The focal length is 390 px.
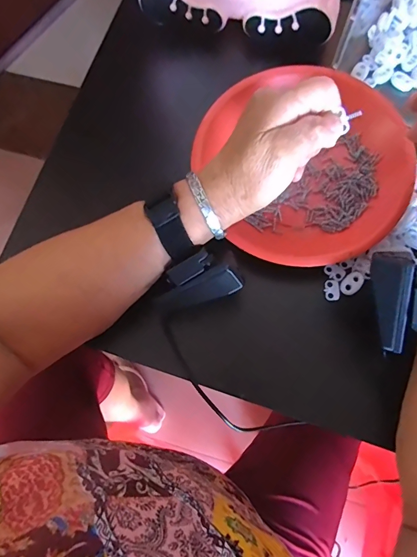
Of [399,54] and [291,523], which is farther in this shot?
[291,523]

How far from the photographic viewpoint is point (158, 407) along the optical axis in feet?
3.348

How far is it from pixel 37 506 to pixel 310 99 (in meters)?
0.308

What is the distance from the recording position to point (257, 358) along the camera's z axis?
396mm

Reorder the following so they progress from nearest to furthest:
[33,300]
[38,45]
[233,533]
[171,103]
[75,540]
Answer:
[75,540]
[233,533]
[33,300]
[171,103]
[38,45]

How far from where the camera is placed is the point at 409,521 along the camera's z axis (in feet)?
0.893

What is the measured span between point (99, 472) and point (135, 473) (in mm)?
27

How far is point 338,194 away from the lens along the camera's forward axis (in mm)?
365

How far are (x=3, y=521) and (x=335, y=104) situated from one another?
0.330 meters

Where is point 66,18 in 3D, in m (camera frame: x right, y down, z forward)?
(-0.497, -0.906, 1.407)

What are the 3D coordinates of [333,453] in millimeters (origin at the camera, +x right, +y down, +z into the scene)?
(170, 238, 510)

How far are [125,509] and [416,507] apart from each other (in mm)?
204

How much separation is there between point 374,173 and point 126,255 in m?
0.245

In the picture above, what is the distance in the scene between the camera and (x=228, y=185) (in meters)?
0.274

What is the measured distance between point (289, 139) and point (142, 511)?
0.861 ft

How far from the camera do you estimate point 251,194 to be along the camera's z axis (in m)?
0.272

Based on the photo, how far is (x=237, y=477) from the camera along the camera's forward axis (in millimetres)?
543

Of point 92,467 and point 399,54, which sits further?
point 399,54

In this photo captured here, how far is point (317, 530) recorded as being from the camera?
0.483 metres

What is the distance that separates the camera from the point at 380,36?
39.3 cm

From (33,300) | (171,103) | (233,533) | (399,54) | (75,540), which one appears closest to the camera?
(75,540)

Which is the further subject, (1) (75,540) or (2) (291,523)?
(2) (291,523)

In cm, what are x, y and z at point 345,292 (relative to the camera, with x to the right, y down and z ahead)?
(12.2, 1.3, 34.2)
